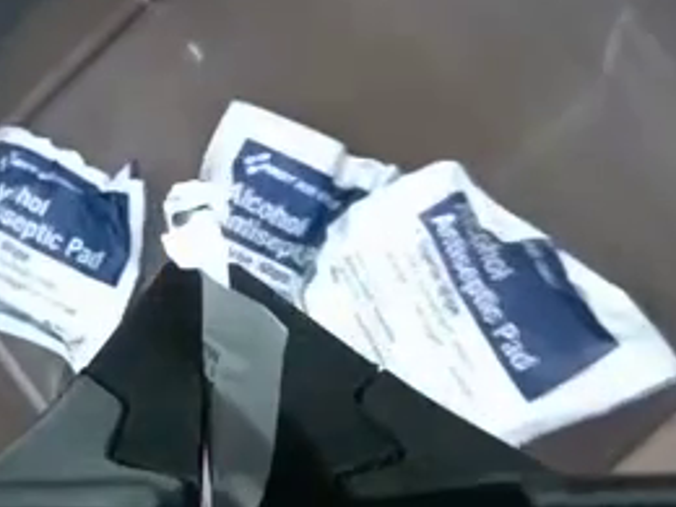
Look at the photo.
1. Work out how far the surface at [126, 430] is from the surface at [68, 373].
The distance is about 4 in.
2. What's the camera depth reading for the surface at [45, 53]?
The depth is 6 in.
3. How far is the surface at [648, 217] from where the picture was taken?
Somewhere near 6 in.
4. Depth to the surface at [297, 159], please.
6 in or so.
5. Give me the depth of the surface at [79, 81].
Somewhere near 6 in.
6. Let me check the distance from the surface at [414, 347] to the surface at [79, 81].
approx 3 in
